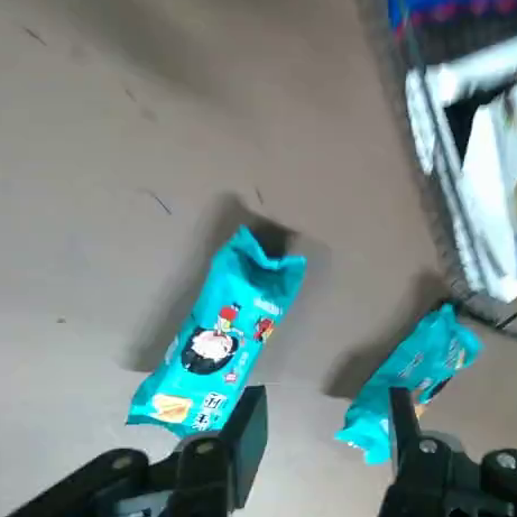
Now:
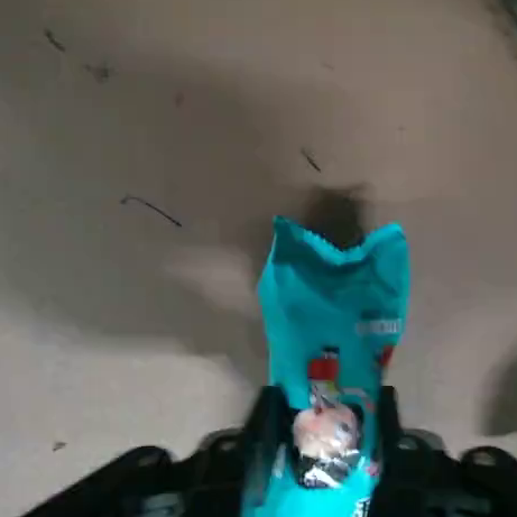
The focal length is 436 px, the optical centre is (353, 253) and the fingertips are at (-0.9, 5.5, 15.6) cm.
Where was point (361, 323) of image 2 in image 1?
[260, 301]
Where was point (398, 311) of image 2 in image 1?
[283, 304]
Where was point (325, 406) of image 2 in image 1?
[220, 333]
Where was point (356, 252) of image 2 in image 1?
[274, 264]
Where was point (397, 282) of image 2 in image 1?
[290, 288]
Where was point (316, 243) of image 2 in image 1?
[256, 248]
